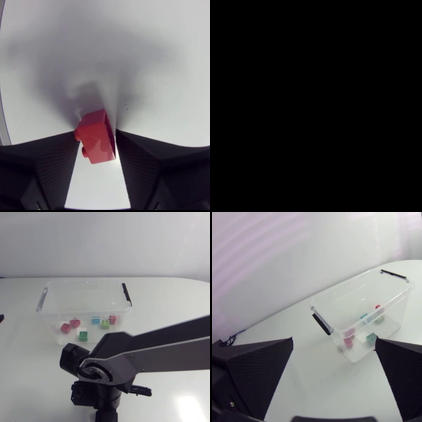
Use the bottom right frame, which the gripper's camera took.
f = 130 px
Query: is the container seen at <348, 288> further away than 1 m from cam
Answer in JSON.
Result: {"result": false}
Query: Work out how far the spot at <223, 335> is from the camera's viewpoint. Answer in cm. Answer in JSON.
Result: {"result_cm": 74.2}
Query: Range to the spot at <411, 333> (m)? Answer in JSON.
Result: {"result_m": 0.370}
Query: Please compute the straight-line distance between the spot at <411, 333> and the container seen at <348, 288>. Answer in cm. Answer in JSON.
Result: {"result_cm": 27.7}
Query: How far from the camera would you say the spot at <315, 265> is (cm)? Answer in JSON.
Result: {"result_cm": 73.5}
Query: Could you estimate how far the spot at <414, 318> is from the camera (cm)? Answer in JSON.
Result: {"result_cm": 40.6}
